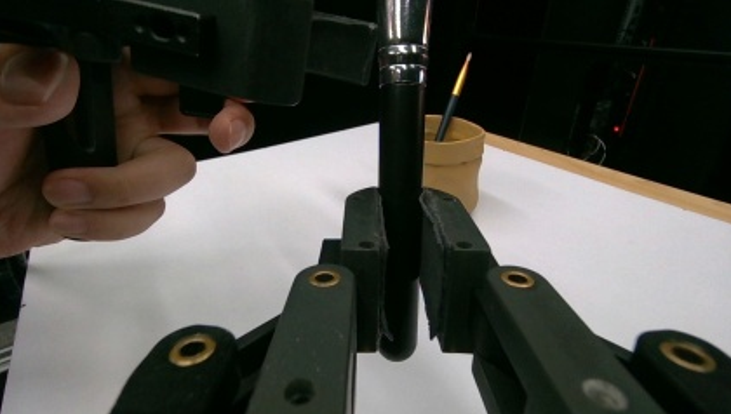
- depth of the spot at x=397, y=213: 0.09 metres
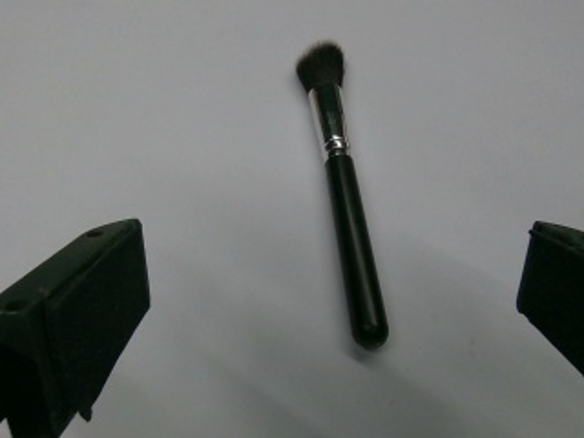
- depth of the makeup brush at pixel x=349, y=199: 0.15 metres
